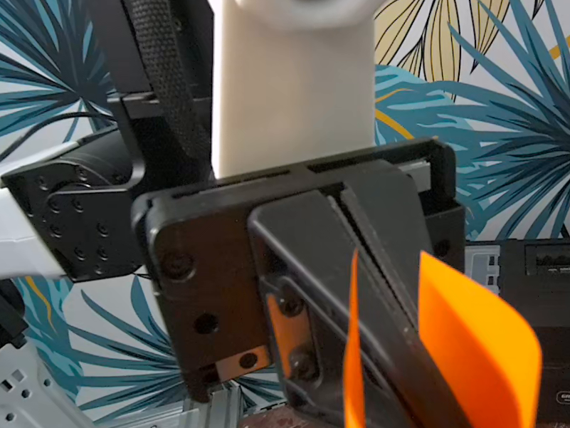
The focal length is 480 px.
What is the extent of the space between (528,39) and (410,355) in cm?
66.3

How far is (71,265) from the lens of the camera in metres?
0.29

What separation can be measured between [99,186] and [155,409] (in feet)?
2.23

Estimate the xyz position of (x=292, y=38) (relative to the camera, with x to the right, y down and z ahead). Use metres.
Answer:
(0.004, -0.041, 0.132)

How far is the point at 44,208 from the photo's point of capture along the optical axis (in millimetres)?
274

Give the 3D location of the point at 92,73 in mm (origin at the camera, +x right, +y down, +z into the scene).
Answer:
(-207, -145, 655)

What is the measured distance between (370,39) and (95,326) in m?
0.75

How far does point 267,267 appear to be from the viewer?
5.23 inches

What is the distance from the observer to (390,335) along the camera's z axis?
0.10 metres

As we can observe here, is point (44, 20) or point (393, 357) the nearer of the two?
point (393, 357)

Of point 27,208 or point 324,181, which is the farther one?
point 27,208

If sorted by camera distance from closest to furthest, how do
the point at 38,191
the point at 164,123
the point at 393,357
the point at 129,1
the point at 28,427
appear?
1. the point at 393,357
2. the point at 129,1
3. the point at 164,123
4. the point at 38,191
5. the point at 28,427

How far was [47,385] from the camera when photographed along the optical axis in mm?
454

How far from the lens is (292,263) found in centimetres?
11.7

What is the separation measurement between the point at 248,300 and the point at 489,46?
60.8 centimetres

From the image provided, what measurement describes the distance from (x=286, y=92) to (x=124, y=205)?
0.13m

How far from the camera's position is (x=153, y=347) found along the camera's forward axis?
81.1cm

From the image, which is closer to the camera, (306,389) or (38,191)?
(306,389)

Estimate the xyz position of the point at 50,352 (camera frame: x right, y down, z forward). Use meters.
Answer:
(-0.330, 0.197, 0.810)

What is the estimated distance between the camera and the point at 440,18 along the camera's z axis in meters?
0.62

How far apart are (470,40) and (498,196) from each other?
0.22 m

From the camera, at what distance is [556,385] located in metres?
0.53

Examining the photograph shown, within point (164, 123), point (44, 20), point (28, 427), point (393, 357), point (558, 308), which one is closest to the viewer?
point (393, 357)
